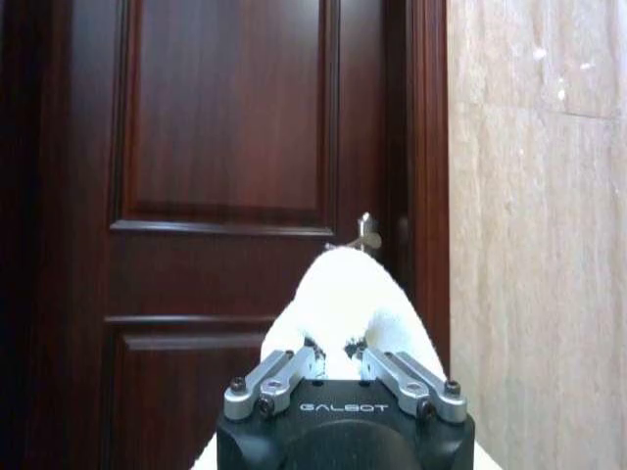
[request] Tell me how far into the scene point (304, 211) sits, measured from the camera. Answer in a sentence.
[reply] Point (304, 211) lies at roughly 69.2 centimeters from the camera.
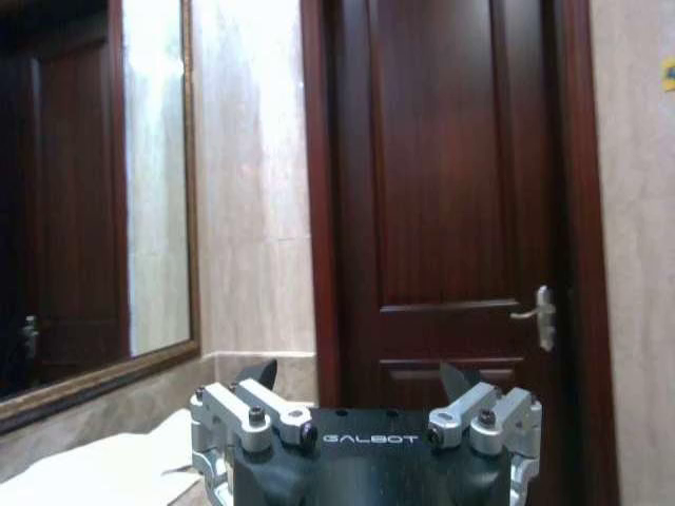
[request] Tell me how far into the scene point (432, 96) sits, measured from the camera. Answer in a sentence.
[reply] Point (432, 96) lies at roughly 114.8 centimeters from the camera.
